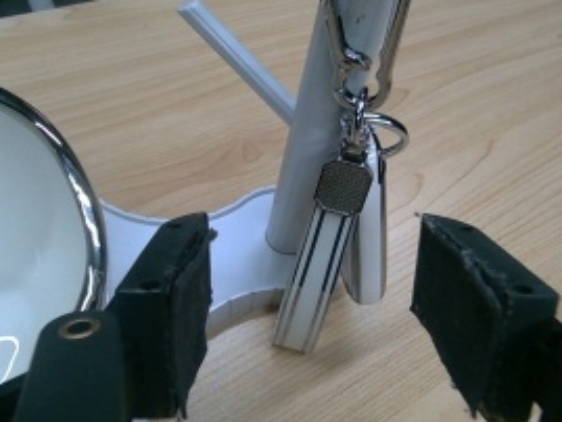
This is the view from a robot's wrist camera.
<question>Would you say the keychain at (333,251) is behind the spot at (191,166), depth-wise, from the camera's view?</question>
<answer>Nope</answer>
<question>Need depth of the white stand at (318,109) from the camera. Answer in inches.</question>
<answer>5.5 inches</answer>
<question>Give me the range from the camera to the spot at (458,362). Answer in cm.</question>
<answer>8.5 centimetres</answer>
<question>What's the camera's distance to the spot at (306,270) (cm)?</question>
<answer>16.2 centimetres</answer>
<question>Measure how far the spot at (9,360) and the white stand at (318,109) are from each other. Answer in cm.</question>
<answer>14.1 centimetres</answer>
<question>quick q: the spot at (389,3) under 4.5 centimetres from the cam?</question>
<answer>Nope</answer>
